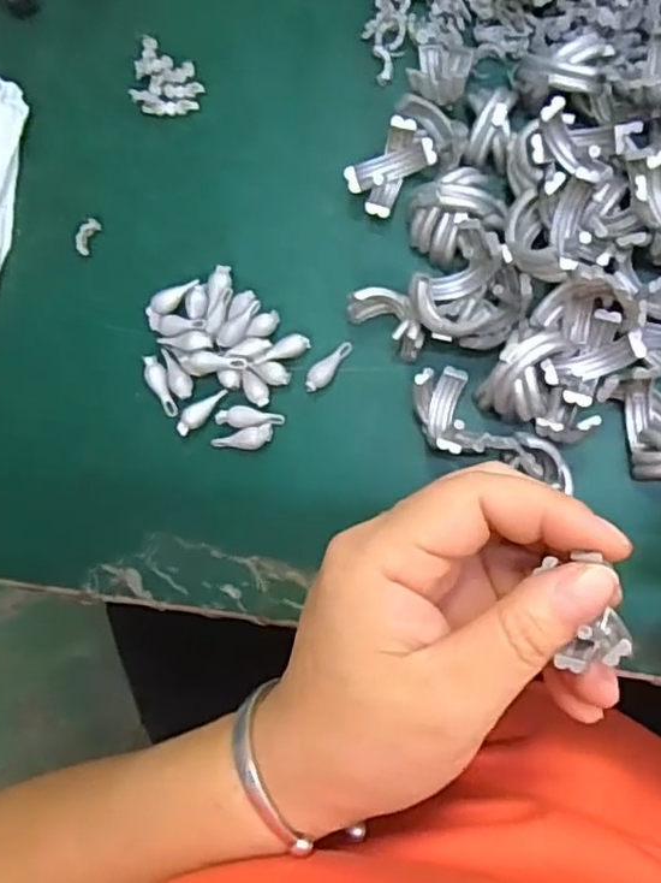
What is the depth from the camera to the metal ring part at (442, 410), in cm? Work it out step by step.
Edge pixels: (432, 369), (451, 454)
Actual span parallel to the image plane ≈ 2.9 cm
Span in the image = sqrt((451 - 432)^2 + (454 - 369)^2) = 87 px
Focal length ≈ 740 px
Depth = focal length * actual span / span in the image = 740 * 2.9 / 87 = 24.7 cm
